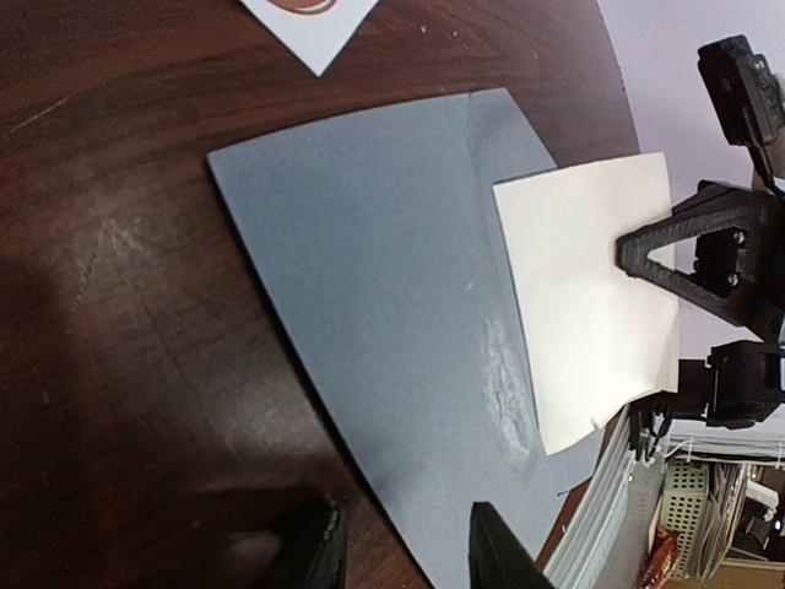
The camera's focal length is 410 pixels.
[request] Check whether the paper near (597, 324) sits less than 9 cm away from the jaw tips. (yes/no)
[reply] No.
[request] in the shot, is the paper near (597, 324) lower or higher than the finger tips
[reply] Higher.
